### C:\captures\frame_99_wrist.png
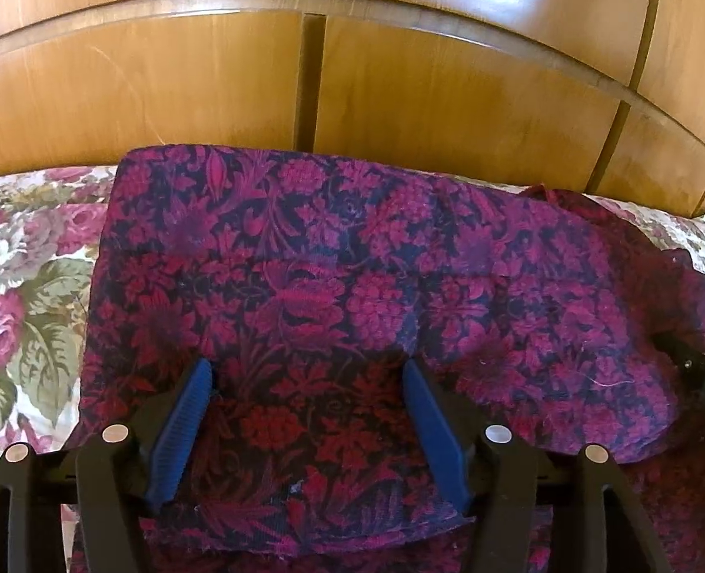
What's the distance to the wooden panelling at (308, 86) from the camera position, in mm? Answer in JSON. {"value_mm": 292}
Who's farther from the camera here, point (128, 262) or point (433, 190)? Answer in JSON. {"value": "point (433, 190)"}
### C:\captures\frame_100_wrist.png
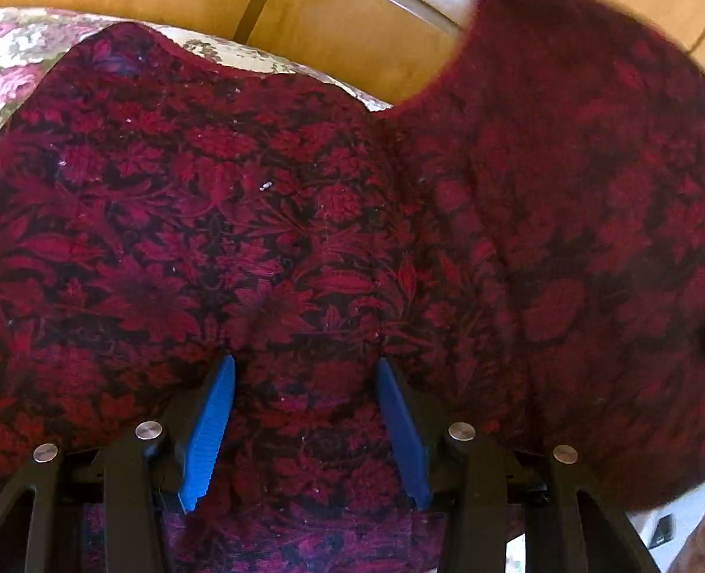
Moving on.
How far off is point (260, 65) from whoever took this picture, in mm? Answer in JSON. {"value_mm": 319}
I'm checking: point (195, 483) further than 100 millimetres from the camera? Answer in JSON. {"value": false}
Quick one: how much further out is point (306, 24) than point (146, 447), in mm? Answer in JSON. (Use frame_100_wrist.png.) {"value_mm": 316}
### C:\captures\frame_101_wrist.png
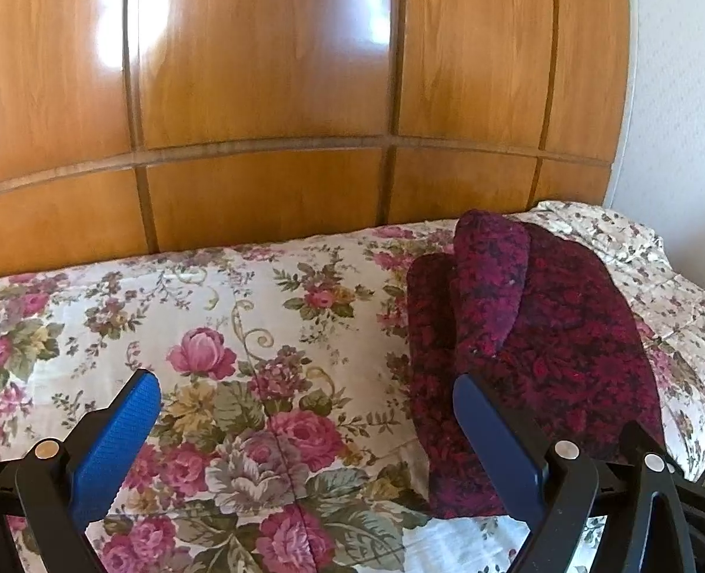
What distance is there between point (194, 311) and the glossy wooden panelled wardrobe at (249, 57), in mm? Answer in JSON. {"value_mm": 353}
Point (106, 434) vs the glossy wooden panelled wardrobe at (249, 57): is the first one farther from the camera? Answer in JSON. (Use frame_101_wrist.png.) {"value": false}
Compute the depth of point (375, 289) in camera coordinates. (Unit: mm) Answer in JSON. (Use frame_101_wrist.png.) {"value_mm": 436}
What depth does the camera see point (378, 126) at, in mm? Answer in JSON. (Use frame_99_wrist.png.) {"value_mm": 330}
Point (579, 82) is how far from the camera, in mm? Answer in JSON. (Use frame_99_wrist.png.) {"value_mm": 306}
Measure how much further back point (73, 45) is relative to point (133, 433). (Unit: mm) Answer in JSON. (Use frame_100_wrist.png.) {"value_mm": 119}
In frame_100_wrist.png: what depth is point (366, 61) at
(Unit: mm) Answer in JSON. {"value_mm": 447}
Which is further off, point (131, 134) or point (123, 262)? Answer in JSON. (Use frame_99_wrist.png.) {"value": "point (131, 134)"}
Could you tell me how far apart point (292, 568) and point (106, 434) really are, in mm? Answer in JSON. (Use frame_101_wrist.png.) {"value_mm": 160}
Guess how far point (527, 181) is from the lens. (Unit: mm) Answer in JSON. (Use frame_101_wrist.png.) {"value_mm": 750}
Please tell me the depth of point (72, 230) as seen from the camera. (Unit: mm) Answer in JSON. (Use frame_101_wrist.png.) {"value_mm": 445}
